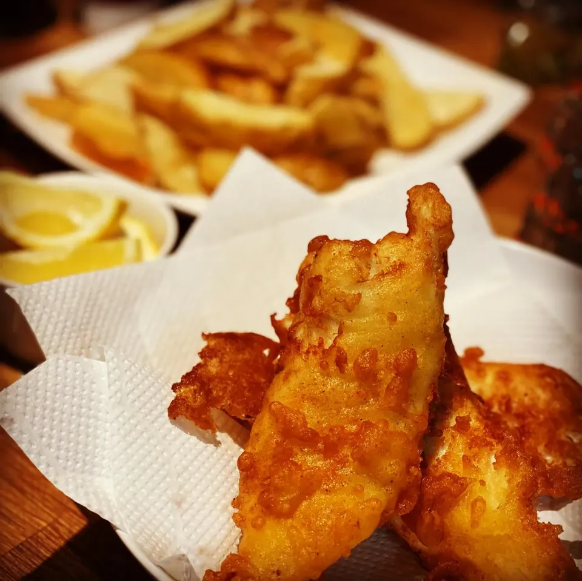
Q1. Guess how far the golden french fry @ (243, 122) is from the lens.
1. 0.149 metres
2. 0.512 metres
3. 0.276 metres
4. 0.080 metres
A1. 2

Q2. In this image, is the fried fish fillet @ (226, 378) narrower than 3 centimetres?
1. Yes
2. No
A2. 2

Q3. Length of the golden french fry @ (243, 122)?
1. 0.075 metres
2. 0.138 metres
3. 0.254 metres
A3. 1

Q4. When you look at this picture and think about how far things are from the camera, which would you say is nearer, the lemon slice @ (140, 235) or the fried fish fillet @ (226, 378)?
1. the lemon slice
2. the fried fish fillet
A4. 2

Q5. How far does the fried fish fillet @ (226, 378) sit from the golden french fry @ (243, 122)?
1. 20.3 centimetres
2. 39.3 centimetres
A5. 1

